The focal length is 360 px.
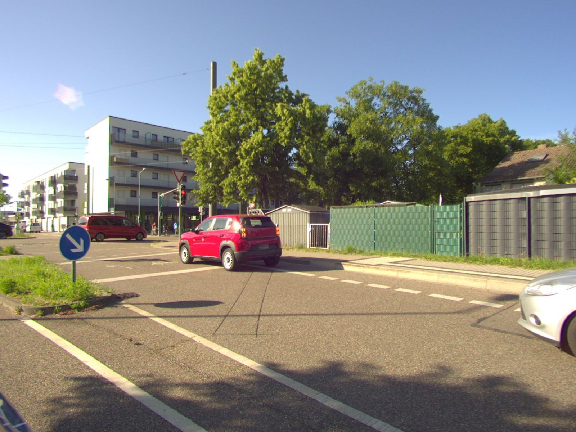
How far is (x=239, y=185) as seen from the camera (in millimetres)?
21401

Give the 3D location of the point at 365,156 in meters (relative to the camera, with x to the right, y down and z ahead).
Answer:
(5.24, -3.91, 24.52)

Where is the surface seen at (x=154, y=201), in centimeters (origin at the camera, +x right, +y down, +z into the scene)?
(-2035, -217, 5428)

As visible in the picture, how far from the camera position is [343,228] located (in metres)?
14.1

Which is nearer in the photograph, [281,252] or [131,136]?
[281,252]

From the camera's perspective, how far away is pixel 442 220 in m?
11.6

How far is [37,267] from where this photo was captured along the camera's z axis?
9492 millimetres

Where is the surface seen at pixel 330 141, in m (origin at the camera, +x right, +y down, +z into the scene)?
(3.23, -5.46, 27.25)

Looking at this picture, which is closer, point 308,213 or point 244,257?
point 244,257

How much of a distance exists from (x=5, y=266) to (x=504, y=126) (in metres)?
52.4

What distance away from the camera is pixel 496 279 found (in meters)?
7.39

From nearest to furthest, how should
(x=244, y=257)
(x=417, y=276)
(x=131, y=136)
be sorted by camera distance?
(x=417, y=276) → (x=244, y=257) → (x=131, y=136)

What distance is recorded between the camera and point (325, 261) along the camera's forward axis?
10.7 m

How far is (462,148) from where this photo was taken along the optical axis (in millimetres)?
35016

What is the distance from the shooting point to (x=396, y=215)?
1270 cm

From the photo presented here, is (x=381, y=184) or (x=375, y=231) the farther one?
(x=381, y=184)

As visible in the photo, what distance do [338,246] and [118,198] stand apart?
45.2 m

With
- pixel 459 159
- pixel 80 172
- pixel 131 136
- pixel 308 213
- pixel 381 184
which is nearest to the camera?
pixel 308 213

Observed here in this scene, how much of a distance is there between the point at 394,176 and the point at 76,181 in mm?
62529

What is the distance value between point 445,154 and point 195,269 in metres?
32.0

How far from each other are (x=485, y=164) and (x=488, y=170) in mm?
751

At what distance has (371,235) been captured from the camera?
13263 millimetres

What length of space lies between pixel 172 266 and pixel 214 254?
1464 mm
